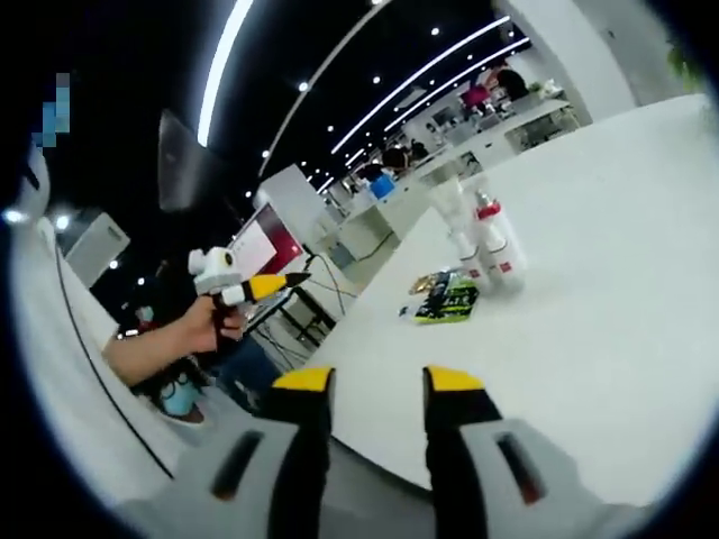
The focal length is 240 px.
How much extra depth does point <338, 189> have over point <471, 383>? Point <338, 189> sits 496.9 cm further back.
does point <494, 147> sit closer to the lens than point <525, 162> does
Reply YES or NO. NO
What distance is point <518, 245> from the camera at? 30.5 cm.
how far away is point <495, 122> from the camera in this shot Around 292.7 cm.
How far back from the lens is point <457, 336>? Roughly 32.5 cm from the viewpoint.
